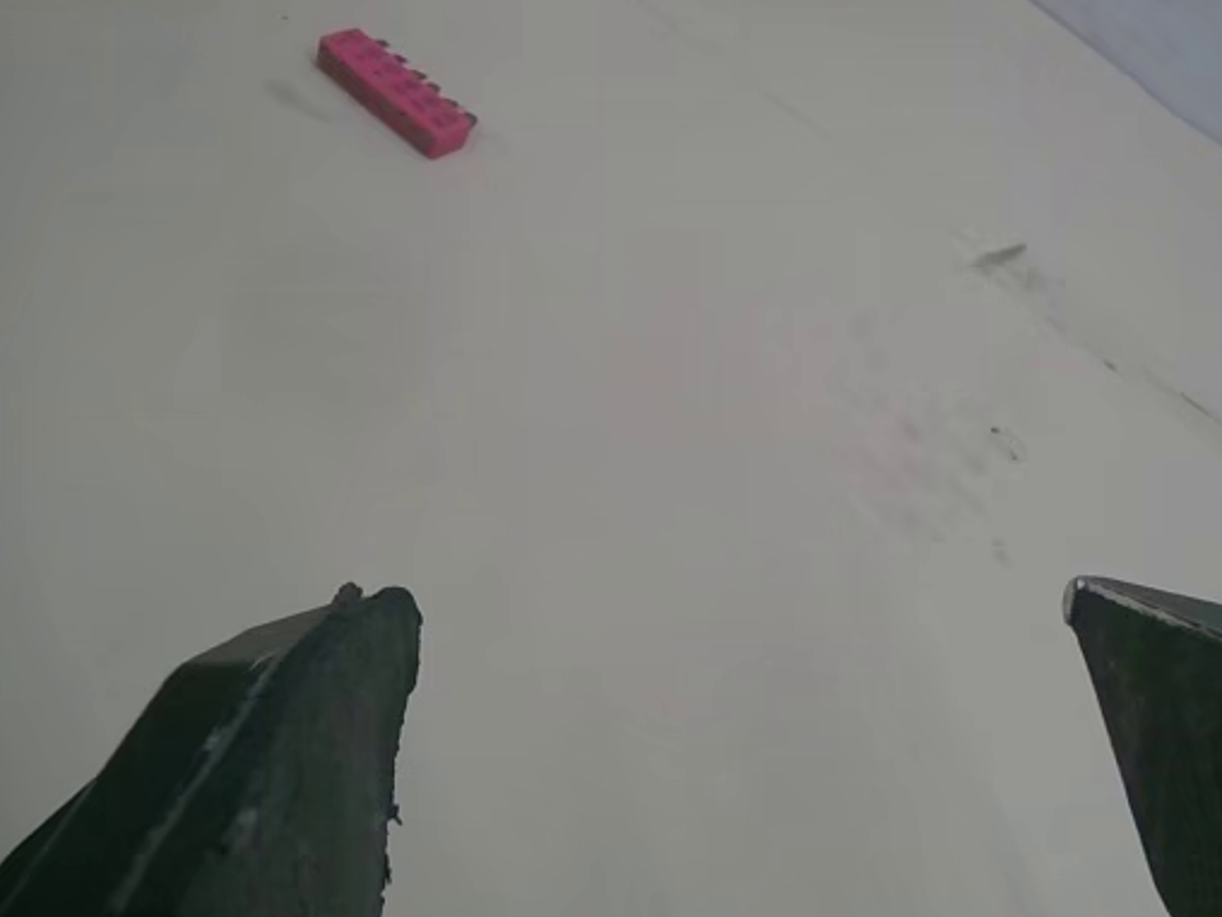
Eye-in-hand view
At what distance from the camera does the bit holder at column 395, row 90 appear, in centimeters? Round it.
Roughly 26 centimeters.
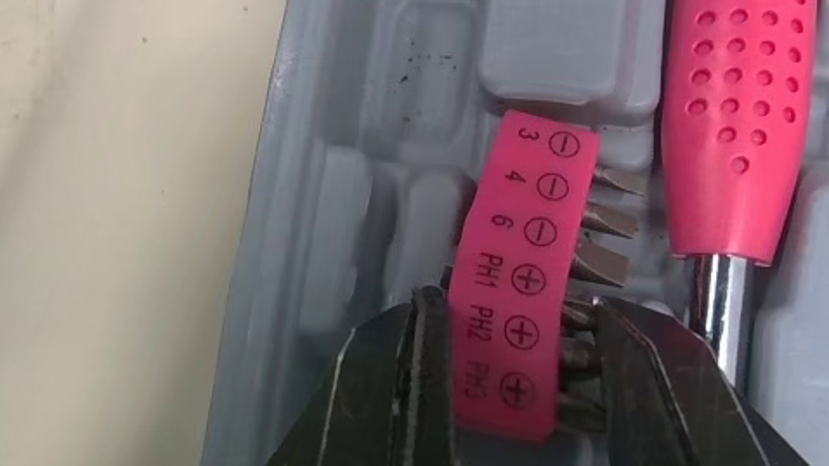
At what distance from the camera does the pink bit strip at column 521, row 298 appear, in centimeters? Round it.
Roughly 9 centimeters.
